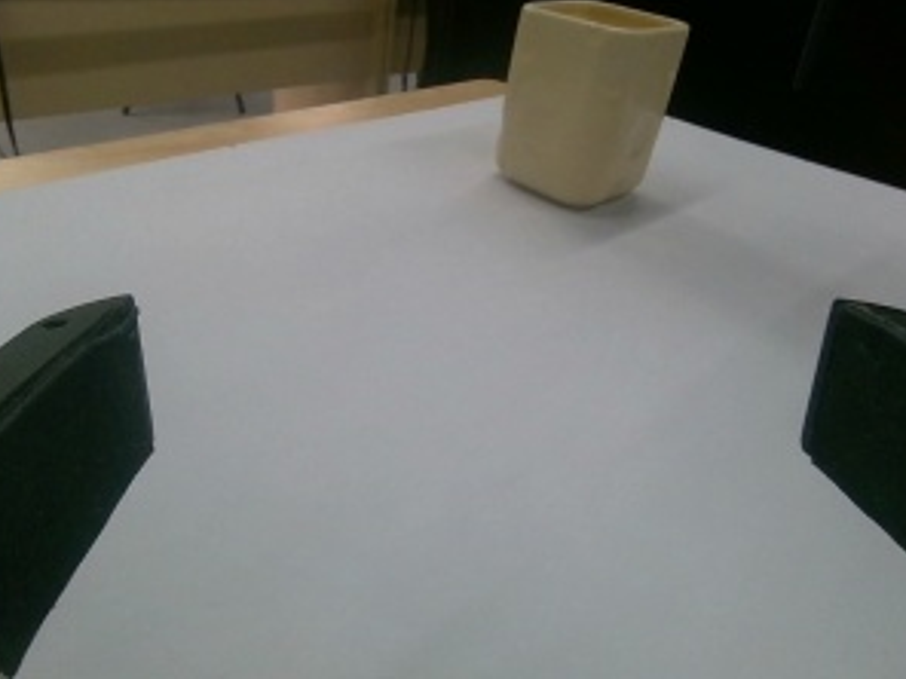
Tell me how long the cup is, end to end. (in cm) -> 13.9 cm.
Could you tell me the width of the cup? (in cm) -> 9.5 cm.
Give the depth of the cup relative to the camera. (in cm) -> 37.1 cm.
